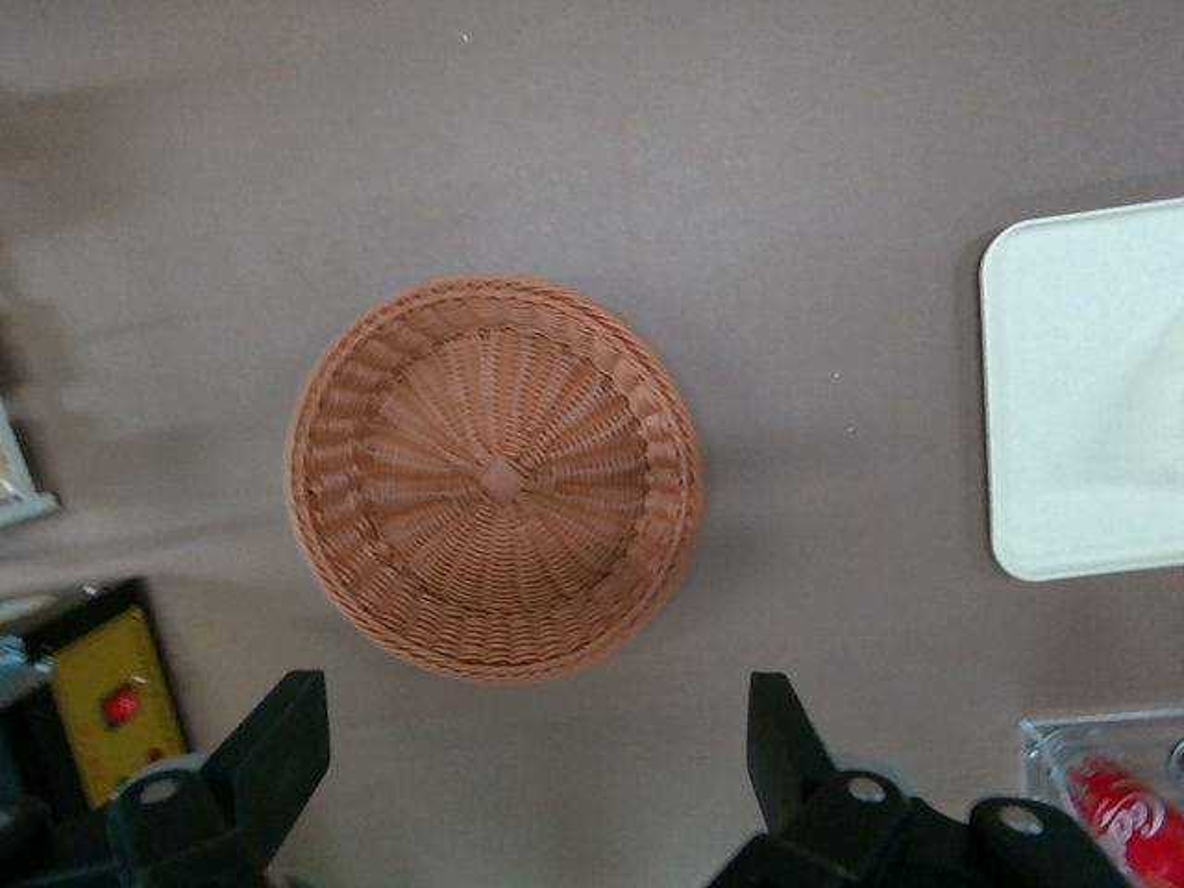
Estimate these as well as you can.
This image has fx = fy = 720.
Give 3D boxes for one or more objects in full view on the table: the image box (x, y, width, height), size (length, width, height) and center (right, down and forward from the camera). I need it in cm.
1. round wicker basket: [289, 276, 414, 407]; [28.1, 28.1, 5.8]; [-6.7, 2.6, 52.7] cm

